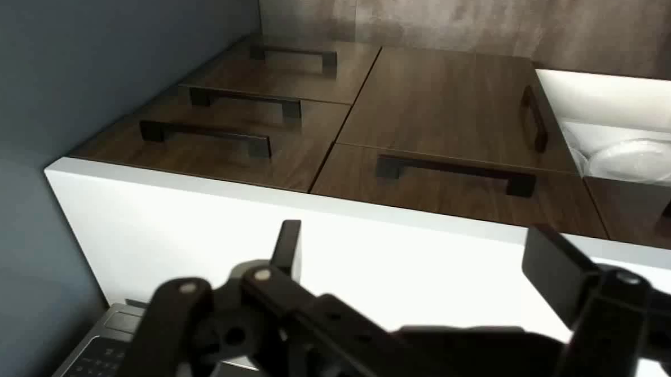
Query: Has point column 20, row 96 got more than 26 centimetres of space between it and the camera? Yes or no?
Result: Yes
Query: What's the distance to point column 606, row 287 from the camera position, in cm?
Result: 11.0 centimetres
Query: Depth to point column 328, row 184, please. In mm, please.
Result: 575 millimetres
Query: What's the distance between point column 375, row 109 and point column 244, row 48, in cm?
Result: 45.4 centimetres
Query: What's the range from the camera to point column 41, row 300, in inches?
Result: 22.5 inches
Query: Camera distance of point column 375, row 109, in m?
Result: 0.791 metres
